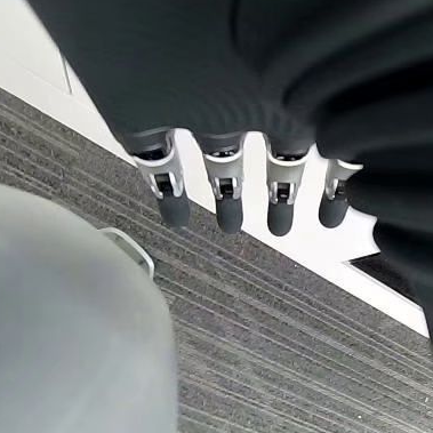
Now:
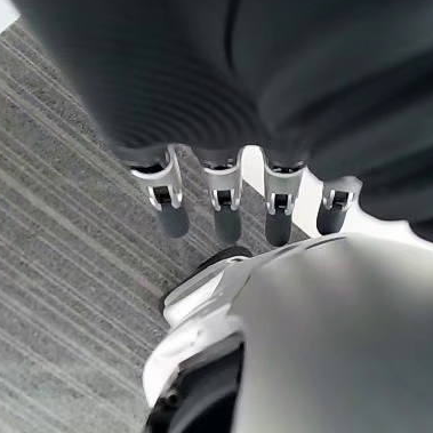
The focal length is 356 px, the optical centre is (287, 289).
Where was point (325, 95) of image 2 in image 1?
on the gripper
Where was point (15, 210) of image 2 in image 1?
out of view
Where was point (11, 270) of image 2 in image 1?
out of view
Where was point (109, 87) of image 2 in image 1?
on the gripper
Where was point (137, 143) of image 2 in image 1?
on the gripper
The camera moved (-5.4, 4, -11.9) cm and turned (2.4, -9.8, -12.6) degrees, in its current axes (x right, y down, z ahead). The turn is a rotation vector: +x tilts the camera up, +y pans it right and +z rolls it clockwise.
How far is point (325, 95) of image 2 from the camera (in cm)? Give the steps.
Same point in image 1: it moves with the camera, so can't triangulate
Depth by eye ≈ 6.0 cm
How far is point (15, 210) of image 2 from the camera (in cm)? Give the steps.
Same point in image 1: out of view, so can't triangulate
Depth by eye ≈ 59.1 cm
